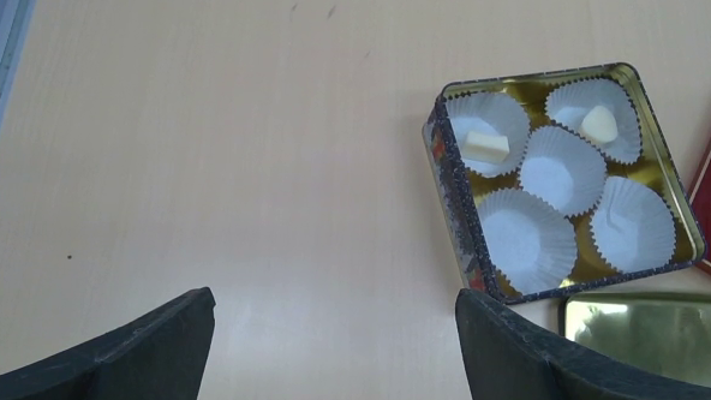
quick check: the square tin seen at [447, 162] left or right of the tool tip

right

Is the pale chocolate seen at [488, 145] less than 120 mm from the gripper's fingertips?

No.

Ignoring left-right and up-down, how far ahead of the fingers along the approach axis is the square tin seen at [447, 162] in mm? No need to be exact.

192

